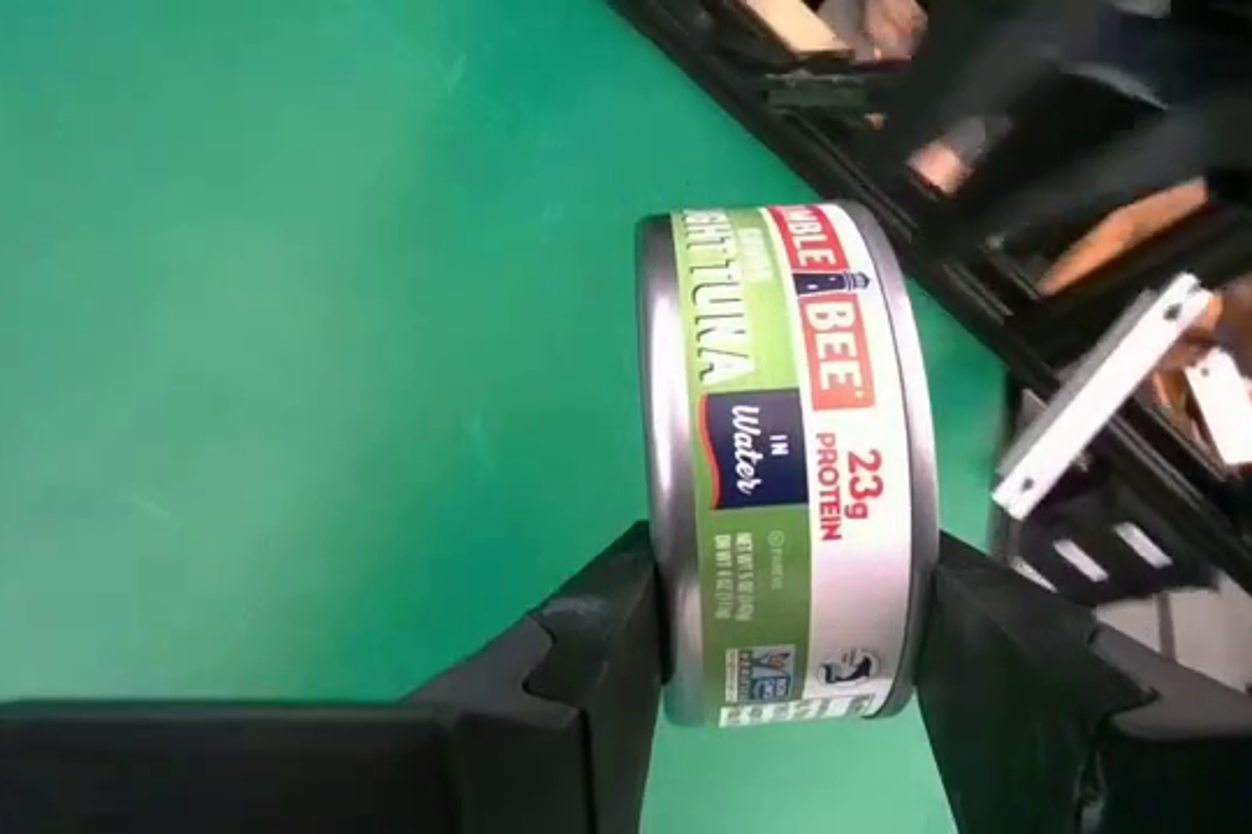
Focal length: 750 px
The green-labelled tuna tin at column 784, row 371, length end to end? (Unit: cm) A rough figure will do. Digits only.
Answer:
7
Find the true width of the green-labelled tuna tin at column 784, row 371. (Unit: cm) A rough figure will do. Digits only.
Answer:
3
